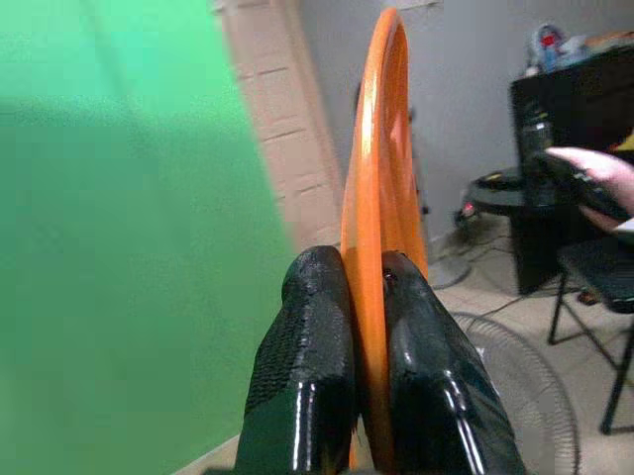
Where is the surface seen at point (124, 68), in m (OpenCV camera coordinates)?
(-0.148, -0.128, 0.296)

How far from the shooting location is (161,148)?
12.47 inches

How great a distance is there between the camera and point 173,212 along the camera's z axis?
12.91 inches

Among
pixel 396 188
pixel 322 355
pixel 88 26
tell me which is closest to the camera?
pixel 322 355

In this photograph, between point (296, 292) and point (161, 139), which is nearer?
point (296, 292)

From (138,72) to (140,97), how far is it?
18mm

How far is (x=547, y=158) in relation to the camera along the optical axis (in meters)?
1.065

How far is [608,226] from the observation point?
0.968m

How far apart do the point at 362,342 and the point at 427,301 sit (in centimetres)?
1.3

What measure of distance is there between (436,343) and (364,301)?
1.5 centimetres

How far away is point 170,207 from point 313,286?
0.286 metres

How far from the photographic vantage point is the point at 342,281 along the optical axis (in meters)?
0.075

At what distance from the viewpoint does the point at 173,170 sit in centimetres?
32.3

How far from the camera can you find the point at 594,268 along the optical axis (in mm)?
866

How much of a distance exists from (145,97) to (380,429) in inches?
12.40

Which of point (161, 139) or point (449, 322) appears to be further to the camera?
point (161, 139)

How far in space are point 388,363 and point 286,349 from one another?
0.016 meters

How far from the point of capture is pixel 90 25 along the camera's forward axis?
0.282 meters

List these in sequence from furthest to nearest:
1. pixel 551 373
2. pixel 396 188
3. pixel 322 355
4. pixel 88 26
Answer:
1. pixel 551 373
2. pixel 88 26
3. pixel 396 188
4. pixel 322 355

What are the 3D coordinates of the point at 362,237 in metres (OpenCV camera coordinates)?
(0.007, -0.001, 0.075)

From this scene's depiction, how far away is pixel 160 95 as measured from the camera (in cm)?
31.0

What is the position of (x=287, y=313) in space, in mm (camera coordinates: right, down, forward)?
(-6, 12, 68)

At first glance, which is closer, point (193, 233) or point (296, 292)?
point (296, 292)
